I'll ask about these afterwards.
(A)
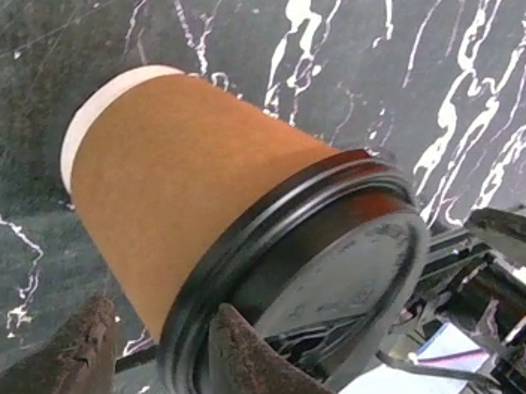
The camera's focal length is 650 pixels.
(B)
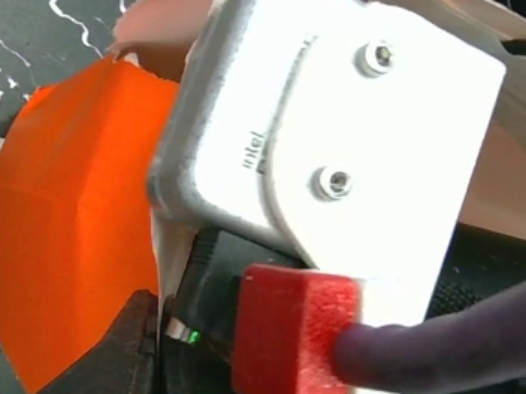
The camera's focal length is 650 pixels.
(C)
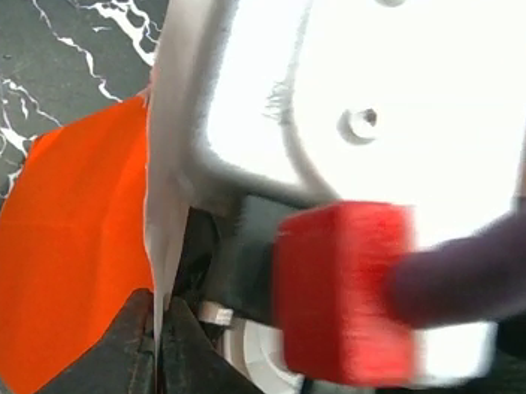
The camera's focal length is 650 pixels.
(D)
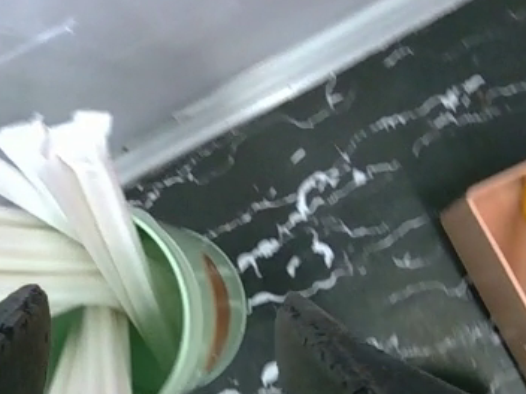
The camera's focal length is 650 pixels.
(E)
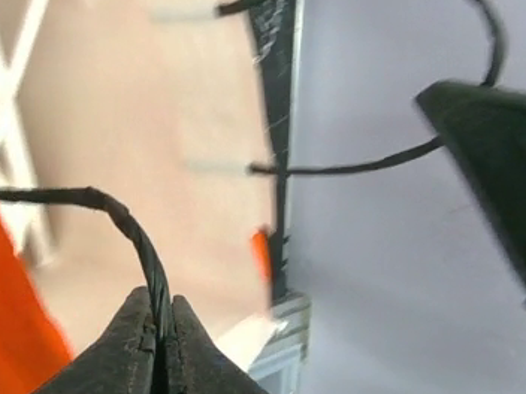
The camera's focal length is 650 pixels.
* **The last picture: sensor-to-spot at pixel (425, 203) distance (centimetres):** 72.3
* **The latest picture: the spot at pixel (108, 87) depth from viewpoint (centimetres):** 33.4
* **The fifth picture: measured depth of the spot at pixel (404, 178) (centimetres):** 73.4
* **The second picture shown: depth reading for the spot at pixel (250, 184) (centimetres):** 9.3
